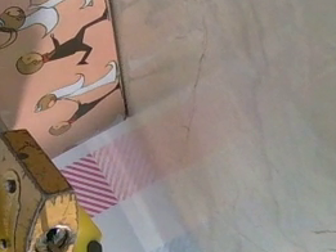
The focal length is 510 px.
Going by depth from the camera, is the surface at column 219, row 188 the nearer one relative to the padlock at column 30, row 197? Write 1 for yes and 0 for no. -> 0
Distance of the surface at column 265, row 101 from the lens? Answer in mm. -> 106 millimeters
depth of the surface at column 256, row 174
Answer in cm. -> 13.2 centimeters
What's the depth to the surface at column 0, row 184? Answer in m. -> 0.119 meters
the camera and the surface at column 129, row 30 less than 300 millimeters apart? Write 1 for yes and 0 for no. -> 1
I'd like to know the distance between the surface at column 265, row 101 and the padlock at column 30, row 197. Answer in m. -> 0.056 meters
